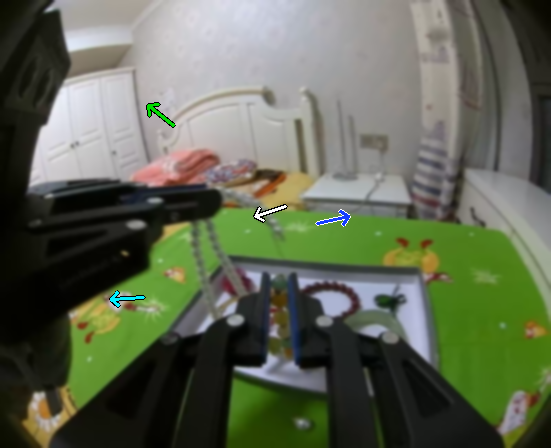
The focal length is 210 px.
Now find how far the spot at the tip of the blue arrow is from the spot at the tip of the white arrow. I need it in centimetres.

22.5

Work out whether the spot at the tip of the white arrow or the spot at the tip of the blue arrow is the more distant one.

spot at the tip of the white arrow

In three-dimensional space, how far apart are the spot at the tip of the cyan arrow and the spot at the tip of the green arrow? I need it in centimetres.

229.5

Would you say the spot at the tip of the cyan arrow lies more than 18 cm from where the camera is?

yep

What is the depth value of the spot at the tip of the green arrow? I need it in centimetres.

170.7

